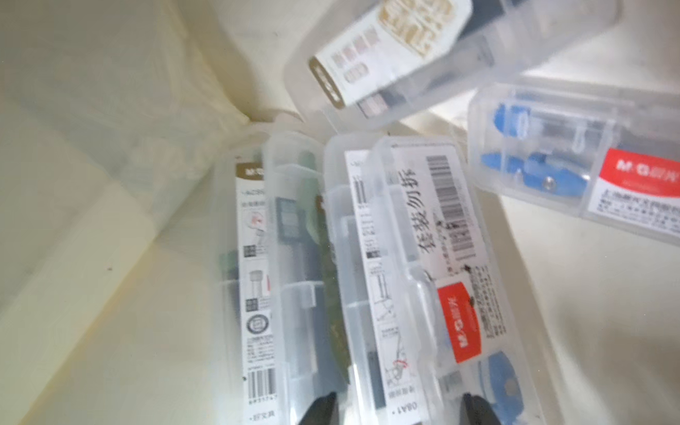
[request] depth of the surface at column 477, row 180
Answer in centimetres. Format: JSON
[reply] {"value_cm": 13.5}
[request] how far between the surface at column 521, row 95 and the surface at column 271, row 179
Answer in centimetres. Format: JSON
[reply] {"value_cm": 10.2}
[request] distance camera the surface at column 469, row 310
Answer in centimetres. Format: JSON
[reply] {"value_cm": 11.7}
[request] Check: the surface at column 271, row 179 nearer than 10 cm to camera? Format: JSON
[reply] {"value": false}
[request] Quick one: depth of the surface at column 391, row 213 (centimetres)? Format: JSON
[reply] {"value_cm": 12.3}
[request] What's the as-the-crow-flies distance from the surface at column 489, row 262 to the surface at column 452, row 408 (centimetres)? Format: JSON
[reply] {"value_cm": 4.9}
